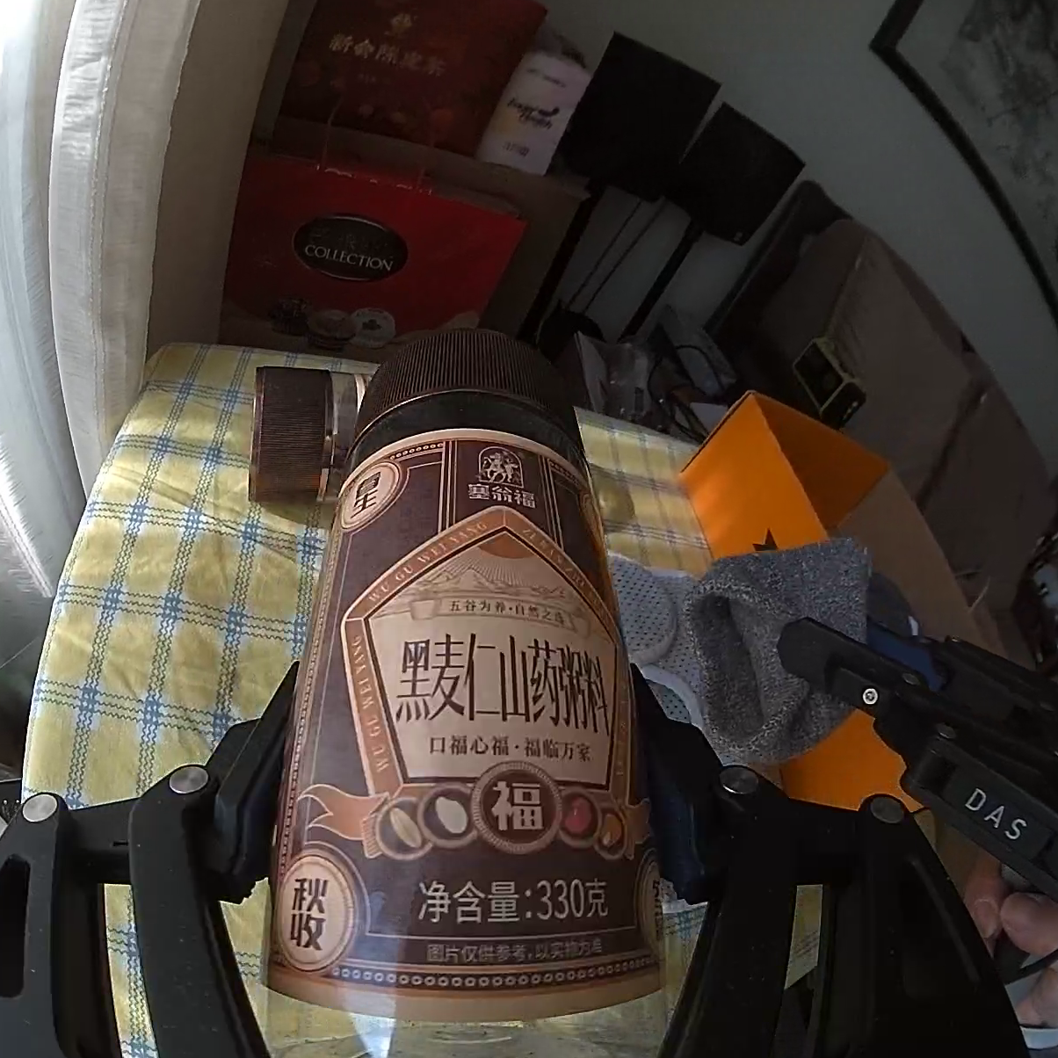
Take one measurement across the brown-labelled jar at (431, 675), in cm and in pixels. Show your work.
Real span ≈ 5.5 cm
Opposite edges: (301, 675), (628, 675)
Span in the image = 628 − 301 = 327 px
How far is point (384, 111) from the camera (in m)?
0.435
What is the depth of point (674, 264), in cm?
86.8
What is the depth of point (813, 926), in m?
0.200
